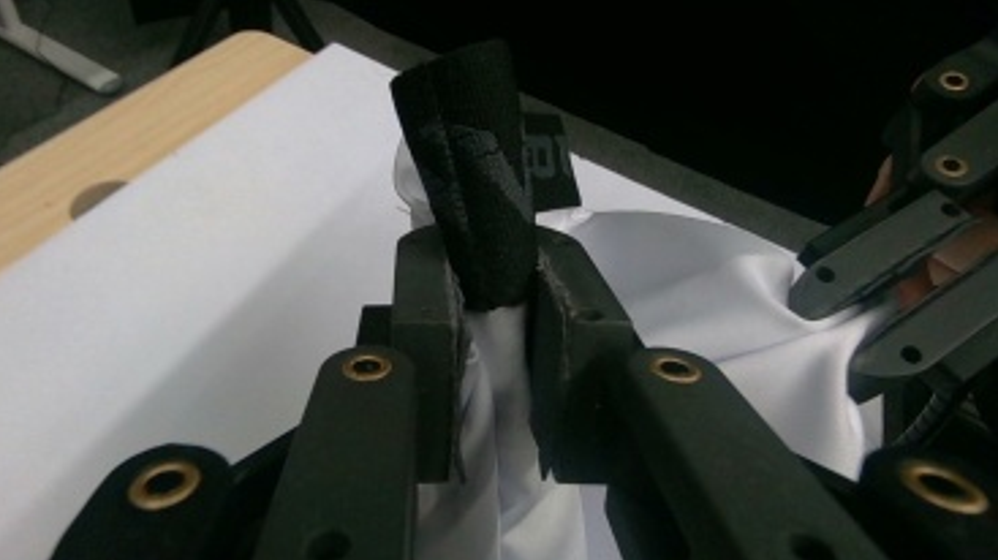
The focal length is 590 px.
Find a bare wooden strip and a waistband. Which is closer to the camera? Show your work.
Bare wooden strip: pixel (33, 197), depth ≈ 40.5 cm
Waistband: pixel (474, 167), depth ≈ 8.9 cm
Compare the depths: 8.9 < 40.5
Answer: waistband
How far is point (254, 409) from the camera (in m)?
0.311
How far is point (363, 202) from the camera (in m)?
0.421
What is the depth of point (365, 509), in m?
0.051
